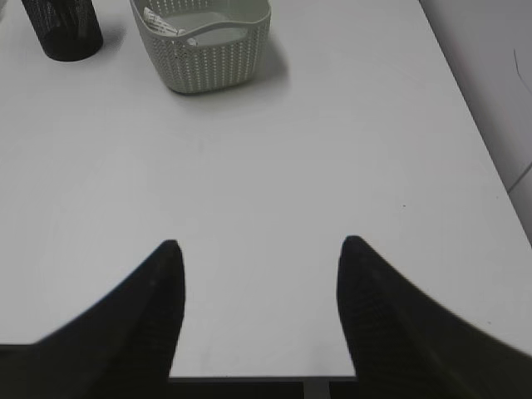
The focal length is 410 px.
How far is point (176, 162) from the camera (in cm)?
43.2
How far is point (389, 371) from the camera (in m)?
0.082
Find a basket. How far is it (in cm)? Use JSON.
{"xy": [204, 41], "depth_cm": 46.0}
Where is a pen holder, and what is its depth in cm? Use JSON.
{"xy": [62, 28], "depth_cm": 50.3}
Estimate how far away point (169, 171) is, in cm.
42.5
